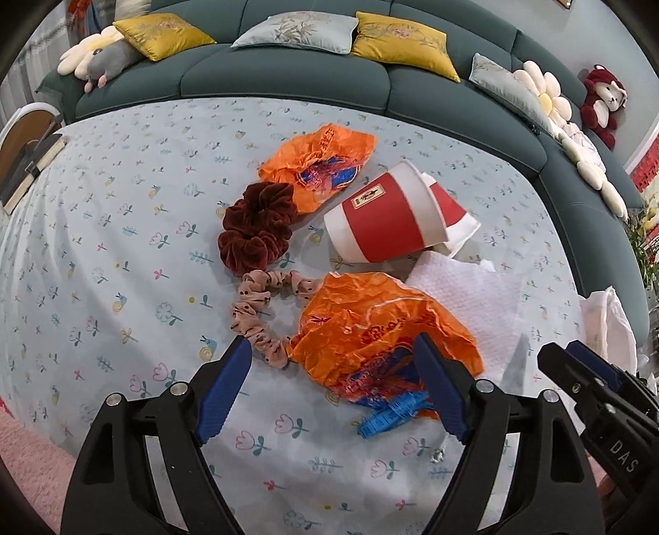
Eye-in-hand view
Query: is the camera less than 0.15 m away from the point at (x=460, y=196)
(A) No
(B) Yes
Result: A
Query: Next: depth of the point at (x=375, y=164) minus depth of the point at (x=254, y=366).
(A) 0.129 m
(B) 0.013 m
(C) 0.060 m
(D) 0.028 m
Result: A
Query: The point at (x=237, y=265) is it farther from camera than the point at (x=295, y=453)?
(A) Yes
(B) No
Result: A
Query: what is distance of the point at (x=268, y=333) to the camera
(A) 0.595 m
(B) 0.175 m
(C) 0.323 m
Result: B
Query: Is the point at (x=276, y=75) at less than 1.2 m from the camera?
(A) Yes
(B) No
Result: A
